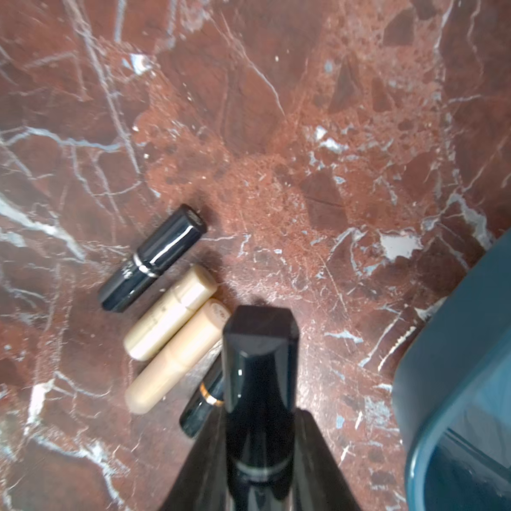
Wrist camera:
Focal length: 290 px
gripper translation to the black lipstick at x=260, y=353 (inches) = right: 0.0 / up: 1.5 / back: 0.4
